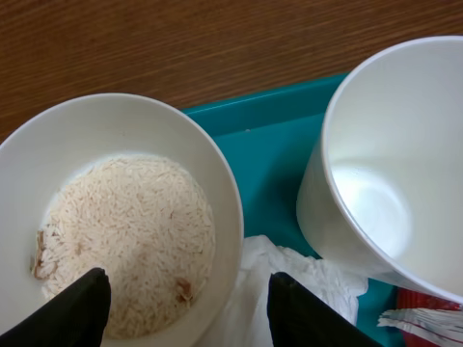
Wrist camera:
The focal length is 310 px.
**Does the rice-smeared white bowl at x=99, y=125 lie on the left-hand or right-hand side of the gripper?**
left

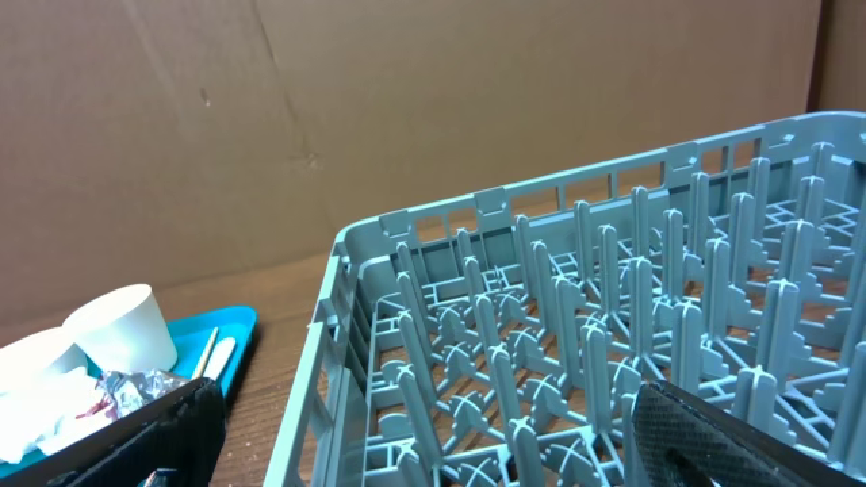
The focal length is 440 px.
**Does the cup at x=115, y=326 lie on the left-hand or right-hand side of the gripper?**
left

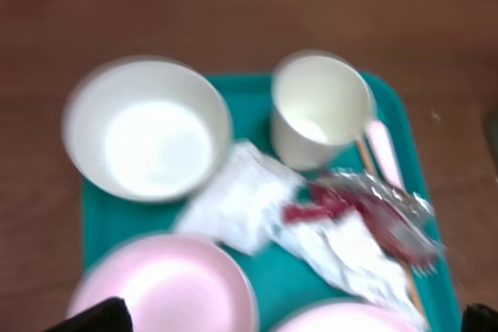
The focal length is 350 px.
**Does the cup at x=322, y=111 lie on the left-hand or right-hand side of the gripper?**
right

